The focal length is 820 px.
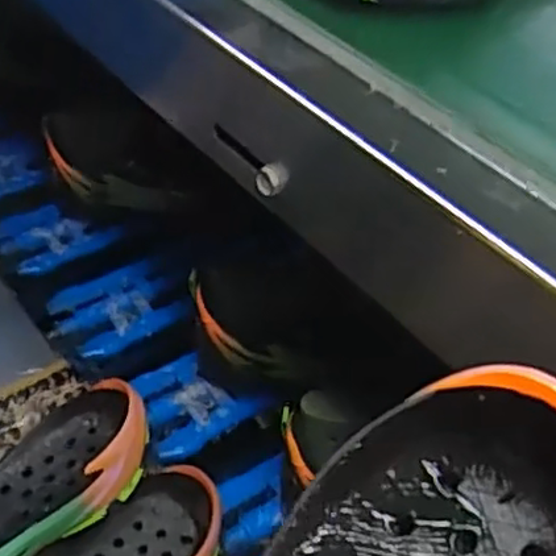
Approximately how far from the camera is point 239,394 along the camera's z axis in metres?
0.775

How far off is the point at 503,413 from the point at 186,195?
638mm

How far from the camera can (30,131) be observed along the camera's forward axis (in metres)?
0.951

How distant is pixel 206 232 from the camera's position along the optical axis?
884 millimetres

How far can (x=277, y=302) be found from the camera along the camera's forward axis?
70.4 cm

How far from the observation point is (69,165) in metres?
0.858

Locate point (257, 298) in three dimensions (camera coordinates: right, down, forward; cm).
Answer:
(-1.8, 1.8, 70.7)

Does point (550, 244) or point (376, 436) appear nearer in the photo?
point (376, 436)

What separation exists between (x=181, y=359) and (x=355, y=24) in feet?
1.332

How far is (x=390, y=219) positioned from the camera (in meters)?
0.618

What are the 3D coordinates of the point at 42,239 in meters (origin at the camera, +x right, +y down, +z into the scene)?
(-0.259, -0.043, 0.888)

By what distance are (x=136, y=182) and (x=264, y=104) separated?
328 millimetres

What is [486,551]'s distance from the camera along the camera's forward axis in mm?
246

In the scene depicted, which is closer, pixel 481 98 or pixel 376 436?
pixel 376 436

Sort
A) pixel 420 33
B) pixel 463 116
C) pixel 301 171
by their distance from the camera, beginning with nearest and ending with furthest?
pixel 463 116
pixel 420 33
pixel 301 171

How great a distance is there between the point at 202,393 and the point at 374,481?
51.6 centimetres

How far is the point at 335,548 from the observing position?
0.830ft

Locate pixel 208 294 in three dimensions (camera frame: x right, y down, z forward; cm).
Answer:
(-6.1, 1.4, 71.1)

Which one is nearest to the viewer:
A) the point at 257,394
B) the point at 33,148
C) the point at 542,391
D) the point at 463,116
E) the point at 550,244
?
the point at 542,391

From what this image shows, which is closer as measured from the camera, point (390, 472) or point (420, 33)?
point (390, 472)

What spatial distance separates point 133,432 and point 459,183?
0.328 m

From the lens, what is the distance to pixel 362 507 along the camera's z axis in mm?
257

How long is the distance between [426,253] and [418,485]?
39.0cm
